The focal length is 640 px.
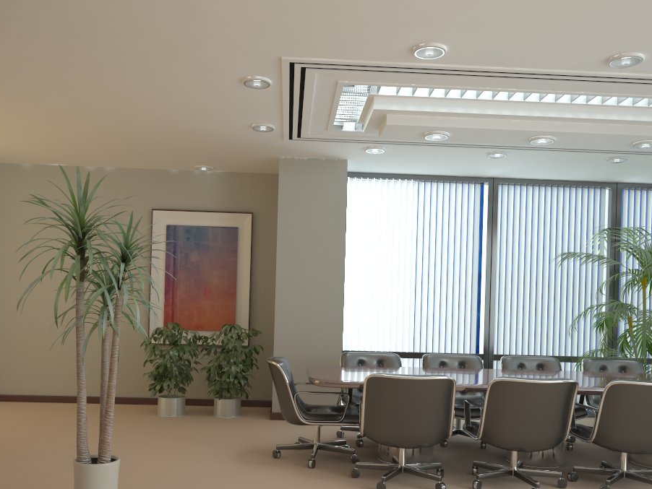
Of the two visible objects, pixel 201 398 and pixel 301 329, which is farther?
pixel 201 398

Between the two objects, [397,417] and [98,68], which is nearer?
[397,417]

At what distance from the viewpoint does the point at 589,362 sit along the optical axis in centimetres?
671

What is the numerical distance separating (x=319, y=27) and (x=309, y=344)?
4.05m

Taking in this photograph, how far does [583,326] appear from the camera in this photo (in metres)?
8.34

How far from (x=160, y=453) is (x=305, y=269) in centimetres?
279

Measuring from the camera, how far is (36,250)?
8135 mm

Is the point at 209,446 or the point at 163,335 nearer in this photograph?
the point at 209,446

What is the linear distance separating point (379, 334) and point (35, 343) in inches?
173

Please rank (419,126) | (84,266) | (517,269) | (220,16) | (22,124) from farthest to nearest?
1. (517,269)
2. (22,124)
3. (419,126)
4. (220,16)
5. (84,266)

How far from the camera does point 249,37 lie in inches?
169

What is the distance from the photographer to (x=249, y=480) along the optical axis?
4.59 metres

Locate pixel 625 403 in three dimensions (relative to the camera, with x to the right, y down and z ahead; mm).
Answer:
(2123, 1125, 4455)

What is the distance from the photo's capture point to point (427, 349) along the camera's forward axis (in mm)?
8128

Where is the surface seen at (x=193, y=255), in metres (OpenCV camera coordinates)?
(-1.71, 0.14, 8.21)

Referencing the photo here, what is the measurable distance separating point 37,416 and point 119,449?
80.6 inches

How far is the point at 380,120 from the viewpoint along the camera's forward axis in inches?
223

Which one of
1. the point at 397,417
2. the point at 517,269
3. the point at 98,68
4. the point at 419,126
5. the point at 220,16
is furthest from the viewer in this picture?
the point at 517,269

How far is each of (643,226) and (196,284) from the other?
5680 mm

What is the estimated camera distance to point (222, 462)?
511cm

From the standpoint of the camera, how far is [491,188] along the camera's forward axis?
8291 millimetres

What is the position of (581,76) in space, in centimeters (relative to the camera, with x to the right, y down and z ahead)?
(185, -120, 479)

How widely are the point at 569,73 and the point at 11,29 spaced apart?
3.80 m
